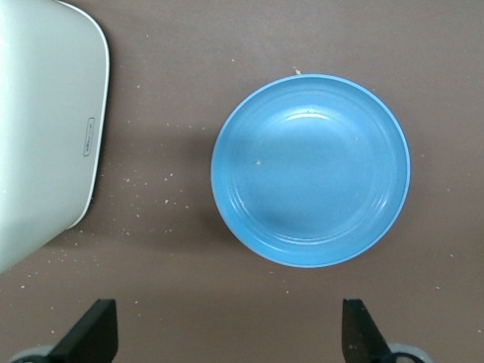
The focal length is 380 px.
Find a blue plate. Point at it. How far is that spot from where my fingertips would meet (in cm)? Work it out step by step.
Where the fingertips would meet: pixel (231, 307), depth ~ 16.4 cm
Blue plate: pixel (309, 172), depth ~ 40.2 cm
Forward = object depth - fingertip depth = 40.2 - 16.4 = 23.8 cm
Right of the fingertips ~ 6.7 cm
Down from the fingertips ~ -5.2 cm
Straight-line distance = sqrt(forward**2 + right**2 + down**2) = sqrt(23.8**2 + 6.7**2 + (-5.2)**2) = 25.3 cm
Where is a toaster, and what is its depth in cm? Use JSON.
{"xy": [22, 58], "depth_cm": 24.3}
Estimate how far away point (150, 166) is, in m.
0.41
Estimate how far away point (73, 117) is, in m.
0.32
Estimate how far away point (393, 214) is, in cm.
39.0
